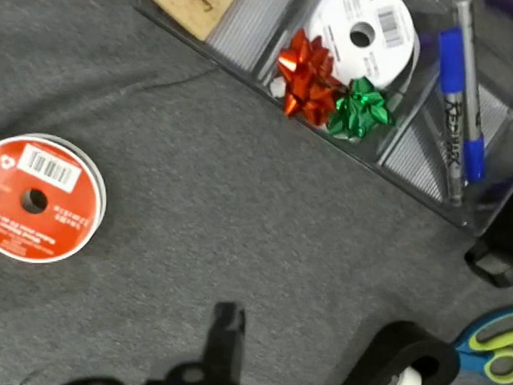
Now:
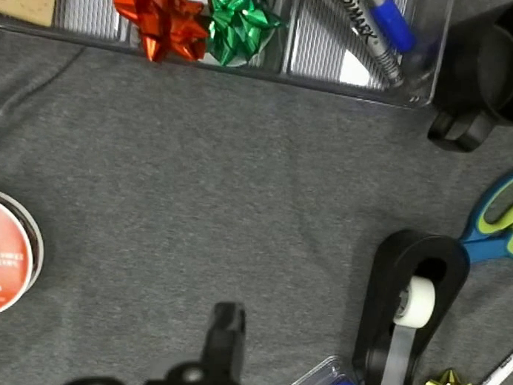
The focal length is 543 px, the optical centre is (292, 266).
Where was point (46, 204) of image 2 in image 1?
[122, 183]
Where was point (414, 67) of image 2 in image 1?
[472, 195]
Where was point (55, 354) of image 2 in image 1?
[69, 314]
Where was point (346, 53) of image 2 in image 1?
[424, 163]
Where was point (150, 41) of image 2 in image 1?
[291, 100]
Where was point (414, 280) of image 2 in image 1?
[408, 369]
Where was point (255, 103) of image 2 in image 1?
[337, 171]
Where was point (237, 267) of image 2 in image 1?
[261, 299]
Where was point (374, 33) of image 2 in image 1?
[459, 160]
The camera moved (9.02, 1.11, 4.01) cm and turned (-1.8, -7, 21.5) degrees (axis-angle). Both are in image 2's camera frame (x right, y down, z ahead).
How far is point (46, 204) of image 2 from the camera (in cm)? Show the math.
In image 1: (122, 183)
Lens distortion: small
Corrected for the turn = (122, 183) rotated by (1.8, 7, -21.5) degrees = (170, 223)
Disparity in x = 170 − 46 = 124 px
Pixels from centre = 170 − 292 = -122 px
Depth = (focal length × move right − pixels from centre × move ahead) / disparity = (543 × 9.02 − (-122) × 4.01) / 124 = (4897.86 − (-489.22)) / 124 = 5387.08 / 124 = 43.4 cm
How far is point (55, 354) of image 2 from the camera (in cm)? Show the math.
In image 1: (69, 314)
Lens distortion: small
Corrected for the turn = (69, 314) rotated by (1.8, 7, -21.5) degrees = (171, 359)
Disparity in x = 171 − 55 = 116 px
Pixels from centre = 171 − 292 = -121 px
Depth = (focal length × move right − pixels from centre × move ahead) / disparity = (543 × 9.02 − (-121) × 4.01) / 116 = (4897.86 − (-485.21)) / 116 = 5383.07 / 116 = 46.4 cm
